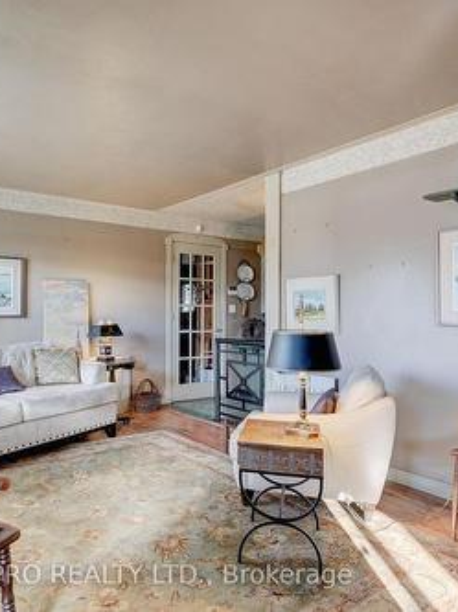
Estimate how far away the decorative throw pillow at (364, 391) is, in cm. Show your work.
Endpoints: (337, 403), (384, 382)
Real span ≈ 32.4 cm
Span in the image = √((384 − 337)² + (403 − 382)²) = 51 px
Focal length ≈ 460 px
Distance from the camera = focal length × real span ÷ span in the image = 460 × 32.4 ÷ 51 = 292.2 cm
